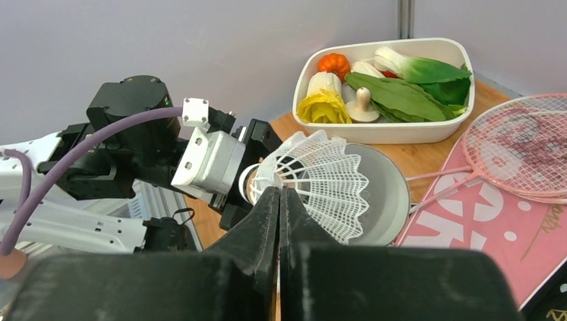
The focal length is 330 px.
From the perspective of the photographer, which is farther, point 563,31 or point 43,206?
point 563,31

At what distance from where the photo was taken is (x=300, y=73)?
0.843 m

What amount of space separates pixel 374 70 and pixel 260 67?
27.2cm

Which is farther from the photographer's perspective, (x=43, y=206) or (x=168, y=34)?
(x=168, y=34)

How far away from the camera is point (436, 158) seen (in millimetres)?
636

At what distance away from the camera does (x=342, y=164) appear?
0.574 feet

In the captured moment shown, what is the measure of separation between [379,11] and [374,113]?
313mm

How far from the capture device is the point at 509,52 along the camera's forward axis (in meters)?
0.668

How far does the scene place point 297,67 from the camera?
826 millimetres

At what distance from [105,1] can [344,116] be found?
0.493 m

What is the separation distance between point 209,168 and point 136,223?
0.349 m

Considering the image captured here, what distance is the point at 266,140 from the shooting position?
299 mm

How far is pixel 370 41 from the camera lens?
34.60 inches

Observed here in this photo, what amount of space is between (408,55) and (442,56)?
2.85 inches

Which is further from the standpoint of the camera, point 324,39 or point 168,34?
point 324,39

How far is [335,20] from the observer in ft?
2.594

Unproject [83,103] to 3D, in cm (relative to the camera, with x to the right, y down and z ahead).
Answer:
(-40.4, -11.5, 64.9)

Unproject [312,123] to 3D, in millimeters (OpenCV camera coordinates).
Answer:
(59, -77, 672)

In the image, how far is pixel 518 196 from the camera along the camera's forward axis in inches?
20.78

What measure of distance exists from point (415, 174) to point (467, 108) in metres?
0.151

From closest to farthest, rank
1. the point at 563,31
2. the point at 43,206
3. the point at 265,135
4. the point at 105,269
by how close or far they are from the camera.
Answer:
the point at 105,269
the point at 265,135
the point at 43,206
the point at 563,31

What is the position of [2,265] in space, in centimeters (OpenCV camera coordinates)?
(-61.7, 23.0, 70.4)

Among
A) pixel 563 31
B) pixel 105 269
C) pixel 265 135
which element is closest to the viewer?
pixel 105 269
